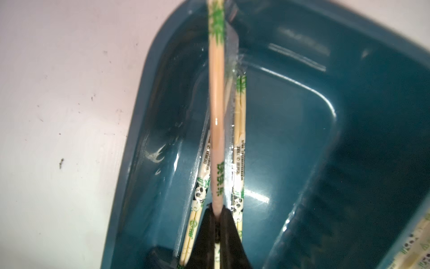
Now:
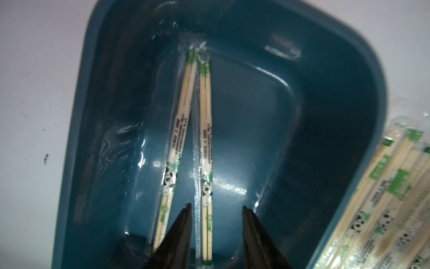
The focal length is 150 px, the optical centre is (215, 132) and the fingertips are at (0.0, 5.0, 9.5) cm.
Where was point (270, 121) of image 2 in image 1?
[307, 137]
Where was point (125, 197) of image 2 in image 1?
[156, 211]
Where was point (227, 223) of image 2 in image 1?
[255, 238]
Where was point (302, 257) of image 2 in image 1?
out of view
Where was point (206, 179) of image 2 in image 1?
[238, 196]
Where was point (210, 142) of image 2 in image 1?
[244, 159]
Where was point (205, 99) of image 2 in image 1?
[239, 116]
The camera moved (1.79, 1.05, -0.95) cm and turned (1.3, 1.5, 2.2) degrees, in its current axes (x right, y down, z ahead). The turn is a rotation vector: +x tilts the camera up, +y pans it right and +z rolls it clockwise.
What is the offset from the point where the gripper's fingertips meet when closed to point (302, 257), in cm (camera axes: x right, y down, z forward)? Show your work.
In image 1: out of view, so can't triangulate
Estimated depth ~ 12.4 cm
Right of the camera ~ 7.2 cm
Down from the camera ~ 9.7 cm
From the fingertips = (right, down, depth) - fingertips = (7.2, 9.7, 12.4) - (0.0, 5.0, 9.5) = (7.2, 4.7, 2.9) cm
Between the fingers? no
